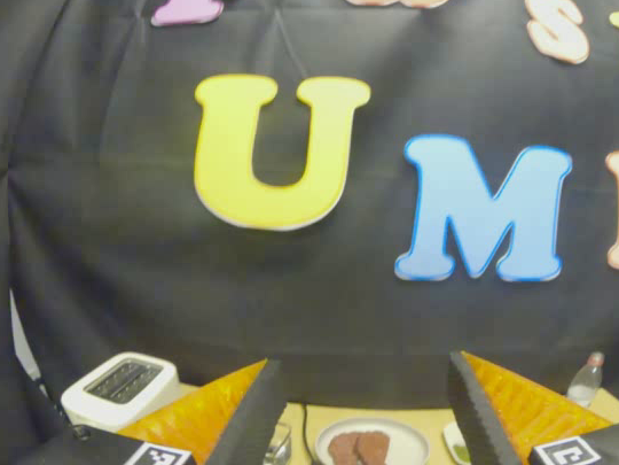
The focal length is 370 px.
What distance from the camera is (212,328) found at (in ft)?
2.283

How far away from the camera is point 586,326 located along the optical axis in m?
0.640

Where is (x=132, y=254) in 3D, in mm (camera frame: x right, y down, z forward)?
(-366, 56, 694)

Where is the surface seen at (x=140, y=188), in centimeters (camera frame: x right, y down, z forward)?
(-34.4, -9.2, 68.2)

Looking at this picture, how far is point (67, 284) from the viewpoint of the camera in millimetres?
713

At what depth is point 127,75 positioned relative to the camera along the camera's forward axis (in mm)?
671

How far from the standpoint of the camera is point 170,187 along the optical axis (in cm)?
67.8

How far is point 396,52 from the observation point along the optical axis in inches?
25.08

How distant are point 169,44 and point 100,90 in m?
0.196

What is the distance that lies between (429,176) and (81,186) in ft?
2.385

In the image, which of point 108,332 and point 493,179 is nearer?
point 493,179

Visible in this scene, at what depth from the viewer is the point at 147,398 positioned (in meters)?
0.475

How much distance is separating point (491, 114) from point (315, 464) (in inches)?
32.78

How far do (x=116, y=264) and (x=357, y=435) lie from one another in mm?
623

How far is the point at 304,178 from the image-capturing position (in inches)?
26.04

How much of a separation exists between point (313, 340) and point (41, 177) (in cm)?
74.3

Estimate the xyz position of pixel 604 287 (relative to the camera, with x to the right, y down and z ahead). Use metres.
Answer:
(0.664, 0.162, 0.630)

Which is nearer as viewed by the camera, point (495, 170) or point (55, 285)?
point (495, 170)

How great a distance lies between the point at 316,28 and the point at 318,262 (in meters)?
0.535

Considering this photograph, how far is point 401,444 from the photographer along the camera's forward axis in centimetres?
59.9
